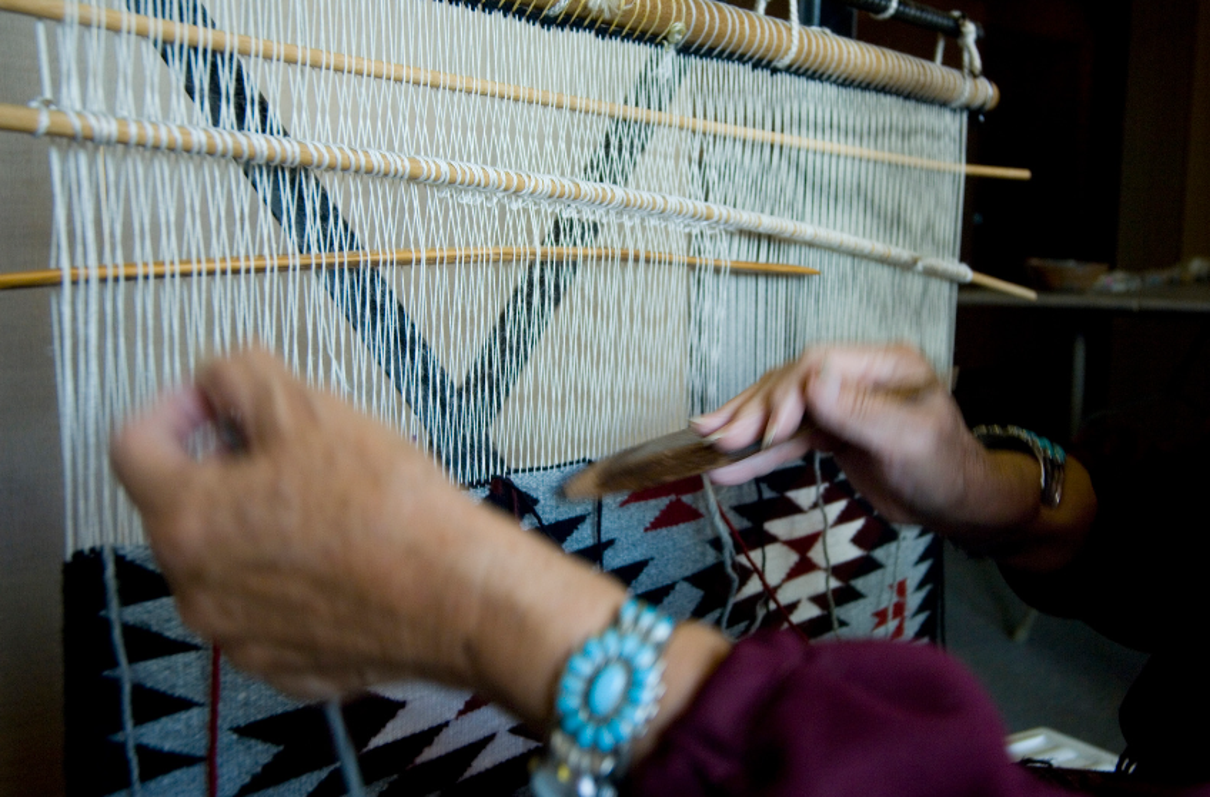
Which of the surface at x=270, y=471 and the turquoise cluster bracelet at x=1036, y=449 is at the greater distance from the camera?
Answer: turquoise cluster bracelet at x=1036, y=449
Which of the surface at x=310, y=311 and the surface at x=785, y=482 is at the greater distance from the camera?
Answer: surface at x=785, y=482
How far from the camera would you say the surface at x=224, y=288 is? Answer in cm. No need to be exact. Digits only.
Answer: 47
Can you estimate how far the turquoise cluster bracelet at x=1036, y=449 is from the surface at x=270, y=471? Answer in cm. No need to be exact. Digits only.
Answer: 42
